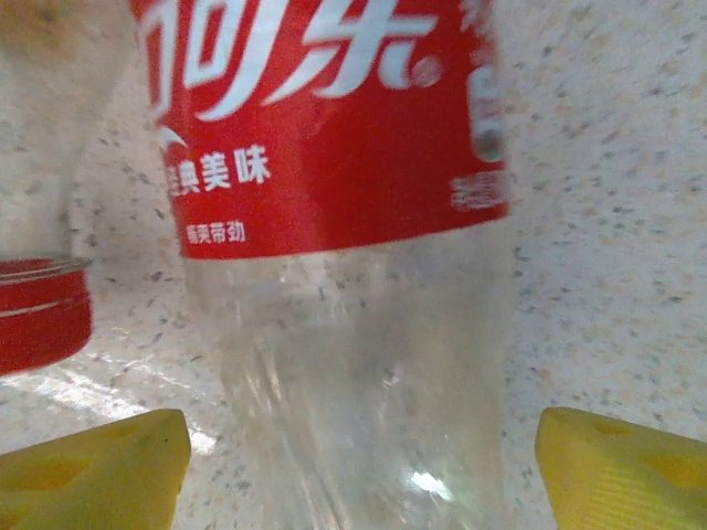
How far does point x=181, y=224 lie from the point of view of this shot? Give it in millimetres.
68 millimetres.
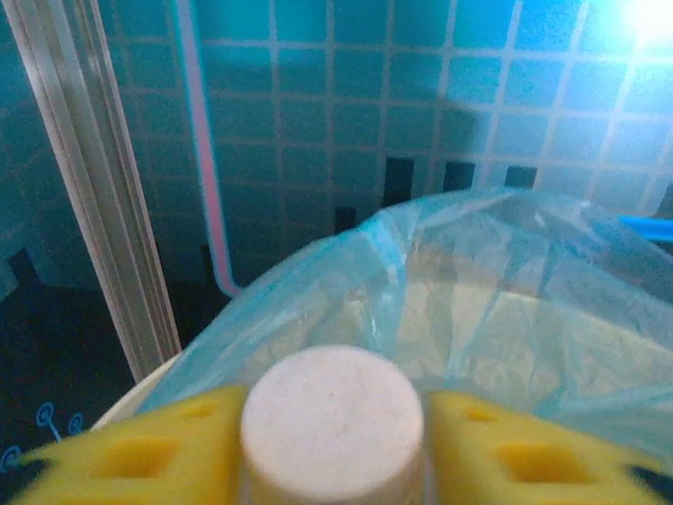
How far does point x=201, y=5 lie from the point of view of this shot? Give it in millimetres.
301 millimetres.
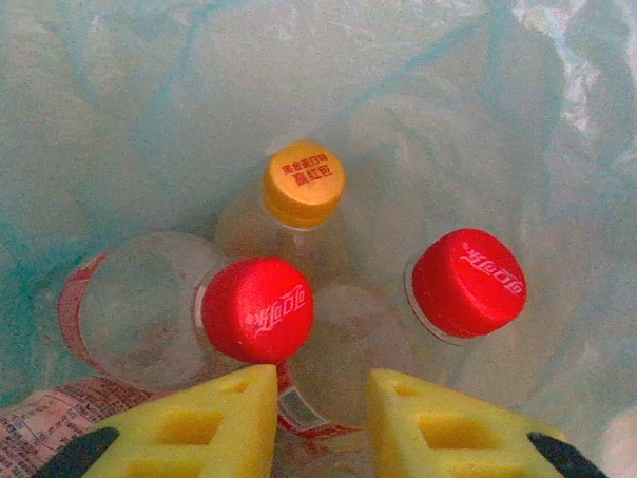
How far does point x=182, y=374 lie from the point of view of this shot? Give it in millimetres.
132 millimetres.
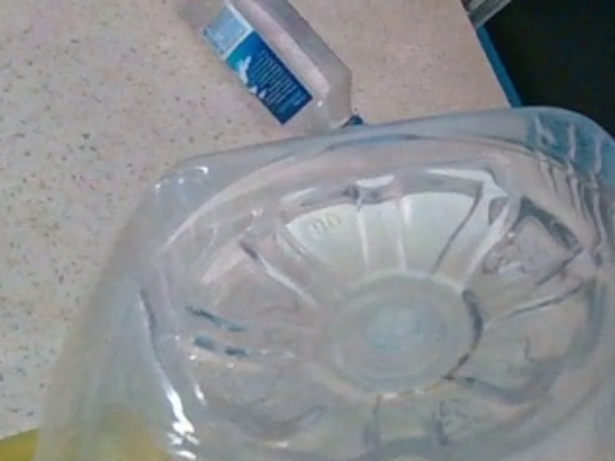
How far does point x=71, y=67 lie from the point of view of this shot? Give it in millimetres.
470 millimetres.
